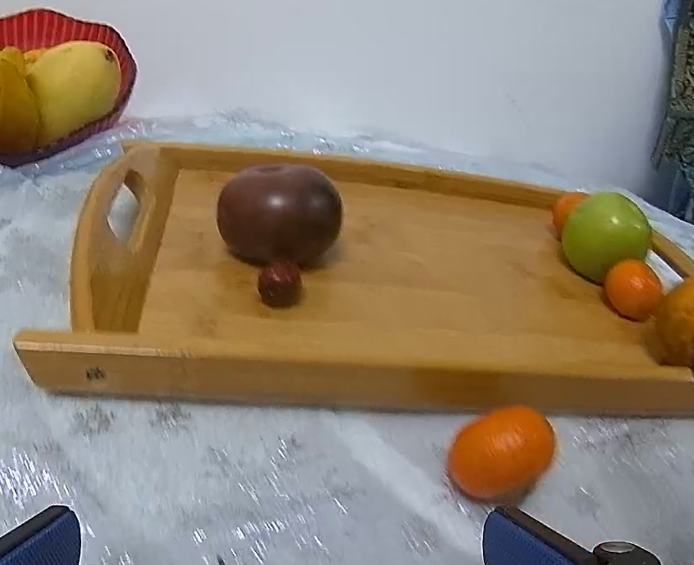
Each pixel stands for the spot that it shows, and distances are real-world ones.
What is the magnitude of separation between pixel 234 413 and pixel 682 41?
2.668 feet

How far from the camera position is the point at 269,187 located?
0.312m

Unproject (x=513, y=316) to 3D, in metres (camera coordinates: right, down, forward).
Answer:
(0.089, 0.017, 0.327)

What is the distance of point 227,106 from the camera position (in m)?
0.737

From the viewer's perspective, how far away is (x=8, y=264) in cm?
30.2

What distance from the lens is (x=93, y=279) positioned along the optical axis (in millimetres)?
245

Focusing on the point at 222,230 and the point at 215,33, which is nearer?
the point at 222,230

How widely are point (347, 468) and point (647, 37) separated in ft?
2.647

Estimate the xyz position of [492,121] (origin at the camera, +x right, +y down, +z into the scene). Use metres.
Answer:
(0.195, -0.215, 0.799)

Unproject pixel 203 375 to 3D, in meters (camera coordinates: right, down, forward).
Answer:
(-0.053, 0.034, 0.227)

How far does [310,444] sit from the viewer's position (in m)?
0.231

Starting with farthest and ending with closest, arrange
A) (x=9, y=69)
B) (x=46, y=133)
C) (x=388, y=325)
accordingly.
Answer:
(x=46, y=133)
(x=9, y=69)
(x=388, y=325)

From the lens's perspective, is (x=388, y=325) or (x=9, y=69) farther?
(x=9, y=69)

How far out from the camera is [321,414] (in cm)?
24.5

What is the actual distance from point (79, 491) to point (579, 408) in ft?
0.697

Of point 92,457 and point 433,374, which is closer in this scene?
point 92,457

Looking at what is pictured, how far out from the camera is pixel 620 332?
33.4 centimetres

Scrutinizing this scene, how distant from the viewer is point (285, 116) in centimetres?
75.4

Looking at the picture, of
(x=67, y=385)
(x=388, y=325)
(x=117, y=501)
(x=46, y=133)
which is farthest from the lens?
(x=46, y=133)

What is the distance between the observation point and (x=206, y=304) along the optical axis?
0.286 metres

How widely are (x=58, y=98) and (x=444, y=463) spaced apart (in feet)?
1.287

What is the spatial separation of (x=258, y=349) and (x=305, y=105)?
578 millimetres

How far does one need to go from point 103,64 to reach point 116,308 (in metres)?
0.285
